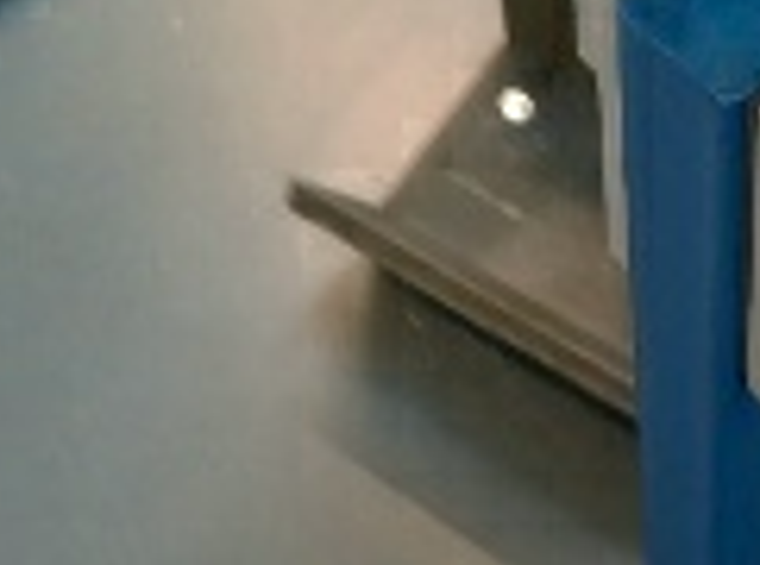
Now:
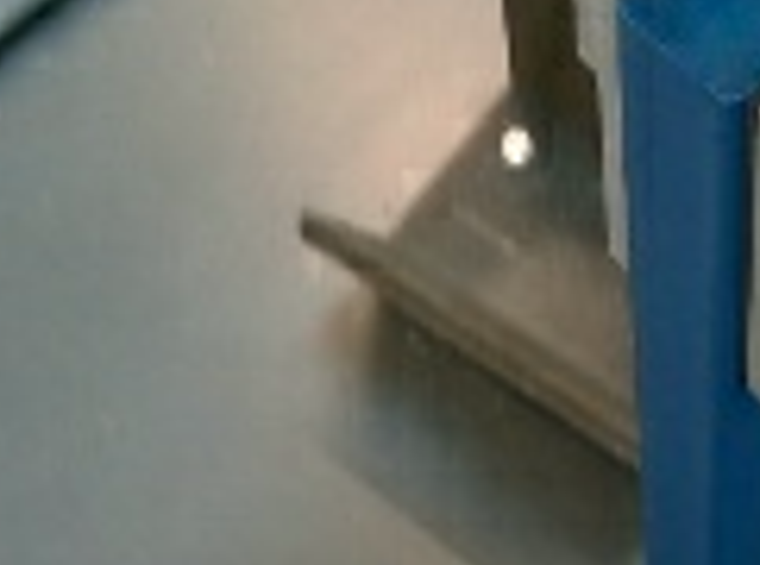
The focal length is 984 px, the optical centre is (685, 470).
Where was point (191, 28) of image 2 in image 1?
out of view
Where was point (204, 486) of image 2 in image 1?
[192, 481]
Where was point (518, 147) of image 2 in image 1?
[517, 105]
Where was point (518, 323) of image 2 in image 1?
[526, 292]
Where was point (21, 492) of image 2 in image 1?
out of view
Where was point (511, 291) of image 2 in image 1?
[517, 260]
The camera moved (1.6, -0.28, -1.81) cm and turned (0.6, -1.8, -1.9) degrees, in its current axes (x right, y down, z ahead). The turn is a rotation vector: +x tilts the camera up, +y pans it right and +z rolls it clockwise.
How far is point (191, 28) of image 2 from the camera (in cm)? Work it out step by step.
Match in image 1: out of view, so can't triangulate
Depth by eye ≈ 37.8 cm
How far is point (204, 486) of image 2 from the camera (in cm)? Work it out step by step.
Match in image 1: (192, 481)
Lens distortion: small
With the camera's turn undone = (192, 481) rotated by (-0.6, 1.8, 1.9) degrees = (230, 475)
Parallax in x = 230 − 204 = 26 px
Pixels from centre = 230 − 685 = -455 px
Depth = (focal length × move right − pixels from centre × move ahead) / parallax = (984 × 1.6 − (-455) × (-1.81)) / 26 = (1574.4 − 823.55) / 26 = 750.85 / 26 = 28.9 cm
